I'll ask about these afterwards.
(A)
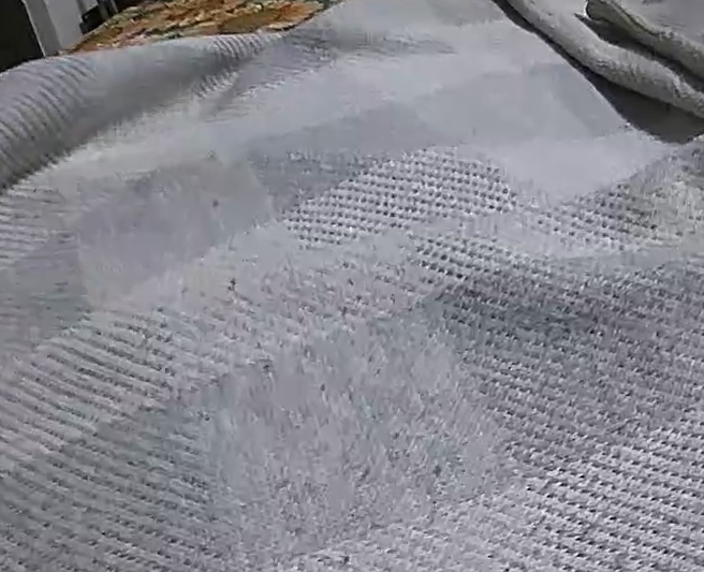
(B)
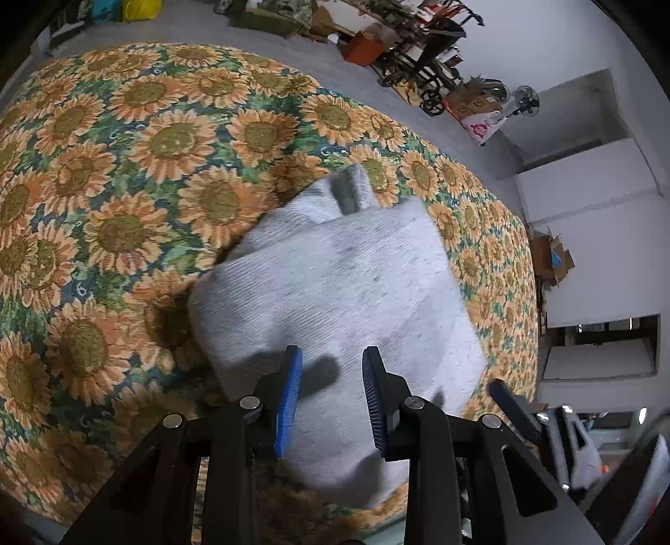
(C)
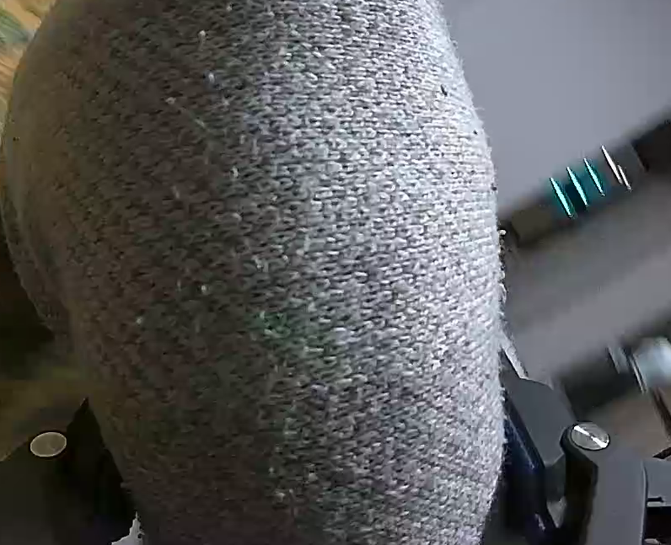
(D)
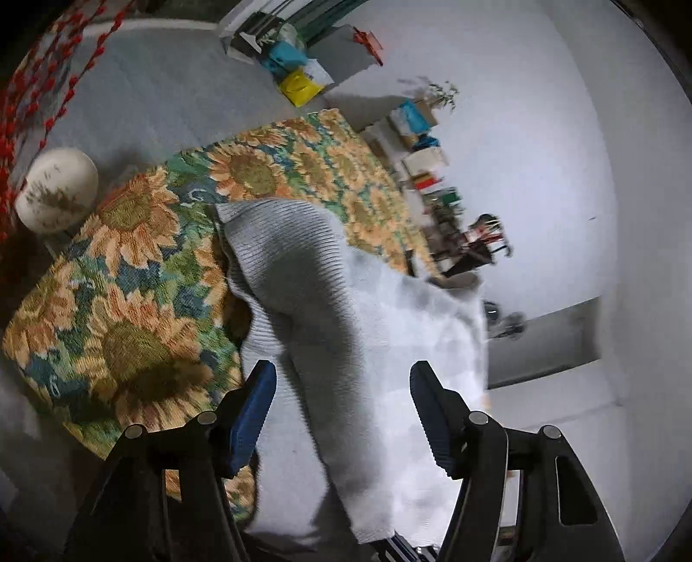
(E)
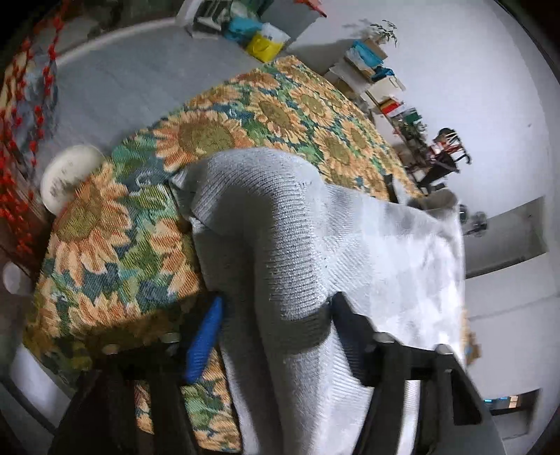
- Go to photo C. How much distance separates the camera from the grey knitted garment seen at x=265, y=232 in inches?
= 2.4
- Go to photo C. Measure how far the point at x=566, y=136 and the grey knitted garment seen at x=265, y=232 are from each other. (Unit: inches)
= 152.3
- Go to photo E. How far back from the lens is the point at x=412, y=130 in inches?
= 71.8
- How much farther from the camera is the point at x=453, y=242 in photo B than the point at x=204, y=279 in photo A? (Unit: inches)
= 6.5
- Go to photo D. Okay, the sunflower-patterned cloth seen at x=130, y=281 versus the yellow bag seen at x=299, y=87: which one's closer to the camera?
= sunflower-patterned cloth
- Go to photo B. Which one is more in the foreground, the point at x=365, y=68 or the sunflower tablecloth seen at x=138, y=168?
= sunflower tablecloth seen at x=138, y=168
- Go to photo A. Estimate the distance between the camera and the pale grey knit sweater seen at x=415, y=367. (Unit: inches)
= 6.0
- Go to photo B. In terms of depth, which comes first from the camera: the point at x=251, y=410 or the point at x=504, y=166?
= point at x=251, y=410
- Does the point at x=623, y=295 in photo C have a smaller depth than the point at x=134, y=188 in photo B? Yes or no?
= No
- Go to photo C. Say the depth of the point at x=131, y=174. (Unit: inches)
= 2.5
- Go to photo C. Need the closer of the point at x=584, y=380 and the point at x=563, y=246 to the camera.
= point at x=584, y=380
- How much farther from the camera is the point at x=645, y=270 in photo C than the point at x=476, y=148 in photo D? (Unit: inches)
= 49.6
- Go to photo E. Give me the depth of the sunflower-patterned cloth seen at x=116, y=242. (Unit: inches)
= 4.2
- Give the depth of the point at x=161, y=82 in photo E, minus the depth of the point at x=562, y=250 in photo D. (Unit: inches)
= -47.8
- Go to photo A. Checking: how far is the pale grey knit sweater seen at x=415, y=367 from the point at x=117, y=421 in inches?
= 2.9
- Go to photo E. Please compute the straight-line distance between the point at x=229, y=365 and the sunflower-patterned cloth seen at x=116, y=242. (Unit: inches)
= 4.0
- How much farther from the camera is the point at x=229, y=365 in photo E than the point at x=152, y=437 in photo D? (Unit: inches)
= 1.9
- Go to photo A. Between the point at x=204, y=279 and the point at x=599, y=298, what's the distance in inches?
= 4.2
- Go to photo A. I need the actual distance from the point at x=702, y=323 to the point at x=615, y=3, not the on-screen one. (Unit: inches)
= 8.2
